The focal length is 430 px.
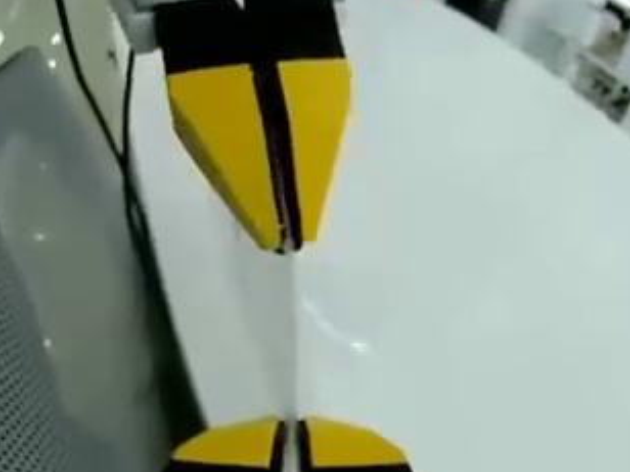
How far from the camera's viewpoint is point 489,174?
525 mm

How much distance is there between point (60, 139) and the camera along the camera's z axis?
251 mm

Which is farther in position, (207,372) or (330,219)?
(330,219)

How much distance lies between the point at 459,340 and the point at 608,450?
0.586ft

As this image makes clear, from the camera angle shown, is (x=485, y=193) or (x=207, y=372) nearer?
(x=207, y=372)

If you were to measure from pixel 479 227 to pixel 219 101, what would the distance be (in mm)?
391

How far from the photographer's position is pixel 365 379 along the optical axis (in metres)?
0.279

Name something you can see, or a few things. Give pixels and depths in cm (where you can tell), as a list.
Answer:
- white table (551,301): 38.4 cm
- resealable bag (289,317)

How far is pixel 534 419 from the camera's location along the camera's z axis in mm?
284

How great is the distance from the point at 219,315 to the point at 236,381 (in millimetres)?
49

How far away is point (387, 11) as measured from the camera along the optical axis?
1.024 metres

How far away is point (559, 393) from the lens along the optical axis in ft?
1.008

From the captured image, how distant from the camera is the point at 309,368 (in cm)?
27.4

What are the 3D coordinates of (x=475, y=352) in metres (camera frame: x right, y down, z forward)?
(0.127, 0.093, 0.319)

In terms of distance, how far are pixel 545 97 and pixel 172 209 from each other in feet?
3.013

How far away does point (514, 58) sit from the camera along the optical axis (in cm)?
107.6

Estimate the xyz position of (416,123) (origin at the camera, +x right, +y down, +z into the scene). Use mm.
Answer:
(140, -151, 566)

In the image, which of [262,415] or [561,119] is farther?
[561,119]
